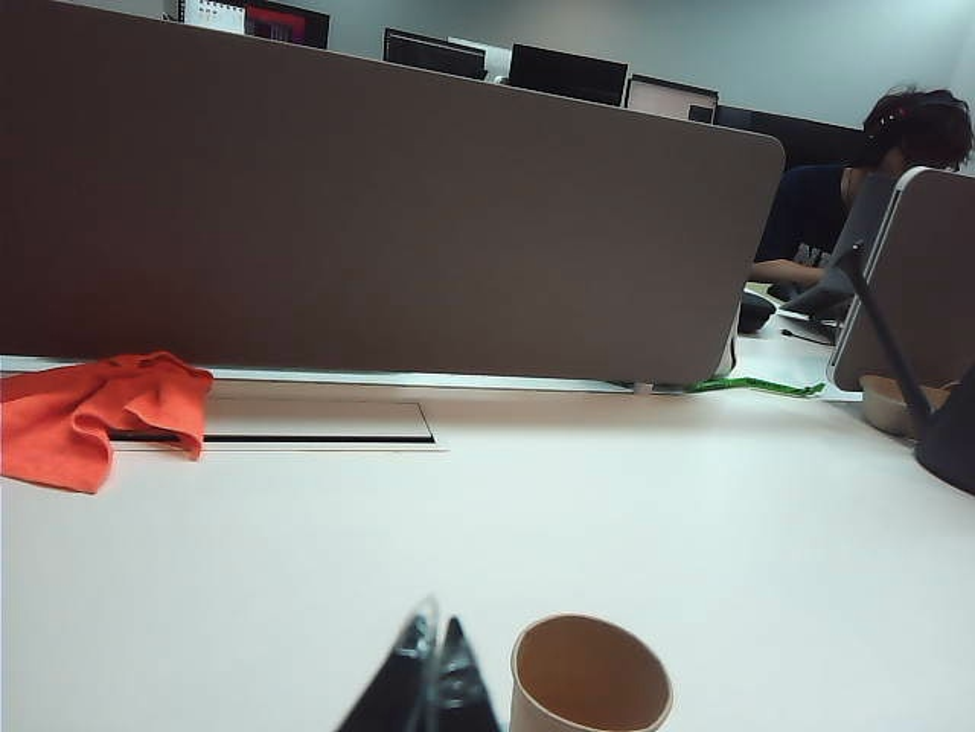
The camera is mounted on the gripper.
### fingers to the cup near <587, 677> how far
Give it in cm.
29.7 centimeters

